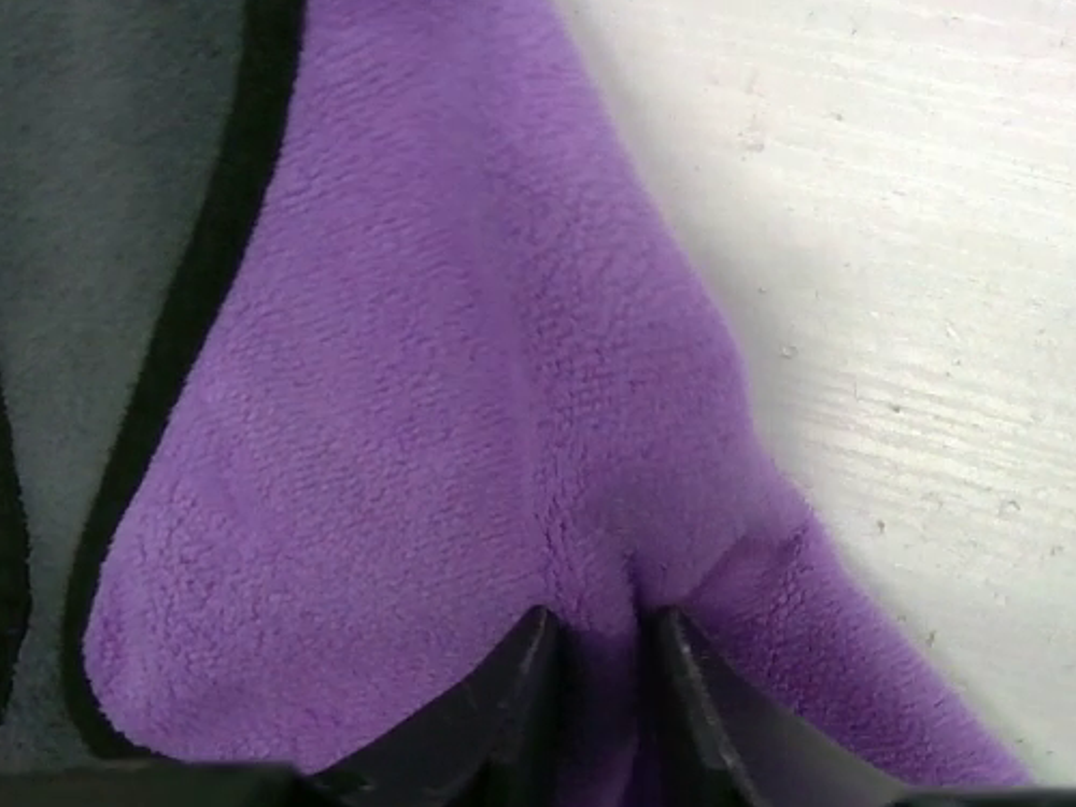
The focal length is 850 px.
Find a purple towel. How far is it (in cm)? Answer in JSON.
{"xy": [461, 407], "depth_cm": 14.0}
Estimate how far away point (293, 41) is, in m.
0.139
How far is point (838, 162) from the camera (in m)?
0.140
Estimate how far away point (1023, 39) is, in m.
0.134
